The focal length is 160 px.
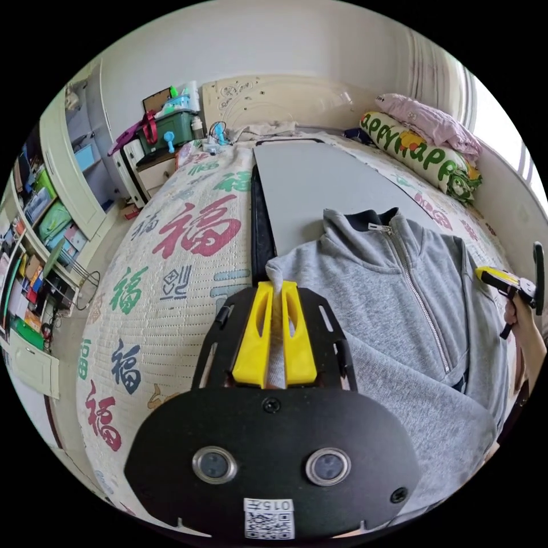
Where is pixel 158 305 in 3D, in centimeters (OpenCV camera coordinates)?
(-20.4, 4.4, 23.2)

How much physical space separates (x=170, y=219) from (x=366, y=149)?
4.405ft

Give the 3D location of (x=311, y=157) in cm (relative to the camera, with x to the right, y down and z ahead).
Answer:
(15.0, -52.8, 56.7)

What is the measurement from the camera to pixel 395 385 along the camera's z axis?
5.46 inches

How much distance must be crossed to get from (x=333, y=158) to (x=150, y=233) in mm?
761

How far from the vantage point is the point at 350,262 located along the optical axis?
22.9 centimetres

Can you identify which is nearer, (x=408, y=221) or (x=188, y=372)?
(x=188, y=372)

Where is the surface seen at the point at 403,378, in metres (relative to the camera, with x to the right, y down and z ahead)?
(0.160, 0.124, 0.140)

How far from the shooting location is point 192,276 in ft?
0.851

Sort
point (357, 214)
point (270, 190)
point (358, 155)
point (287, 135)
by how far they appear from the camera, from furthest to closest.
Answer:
point (287, 135), point (358, 155), point (270, 190), point (357, 214)

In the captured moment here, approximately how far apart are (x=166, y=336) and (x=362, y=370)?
0.895ft

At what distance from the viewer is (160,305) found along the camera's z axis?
9.10 inches

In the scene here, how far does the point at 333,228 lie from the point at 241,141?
47.08 inches

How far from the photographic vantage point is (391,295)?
203 millimetres

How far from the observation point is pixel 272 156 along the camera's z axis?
587 mm

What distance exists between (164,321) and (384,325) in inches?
12.84

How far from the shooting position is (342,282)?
0.221m

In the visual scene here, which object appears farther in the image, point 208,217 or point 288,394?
point 208,217

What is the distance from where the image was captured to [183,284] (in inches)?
9.86

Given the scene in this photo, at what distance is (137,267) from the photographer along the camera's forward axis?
28.7 centimetres

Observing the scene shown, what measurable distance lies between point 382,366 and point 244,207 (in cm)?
41.6

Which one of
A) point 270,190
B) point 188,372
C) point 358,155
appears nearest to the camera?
point 188,372
